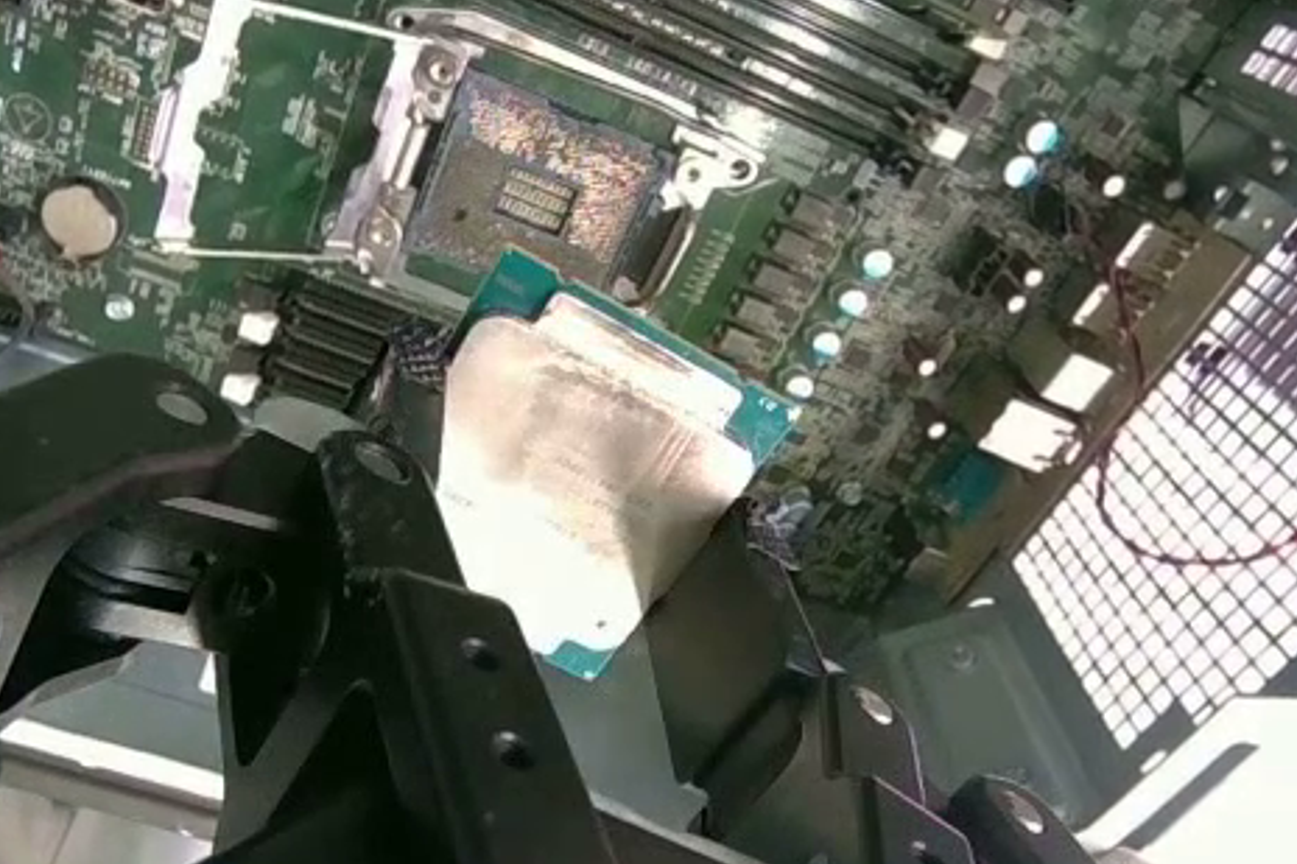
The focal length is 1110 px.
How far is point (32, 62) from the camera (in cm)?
28.1
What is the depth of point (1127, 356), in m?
0.296
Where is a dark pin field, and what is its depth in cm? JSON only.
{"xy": [540, 163], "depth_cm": 28.9}
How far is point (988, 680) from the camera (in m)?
0.294
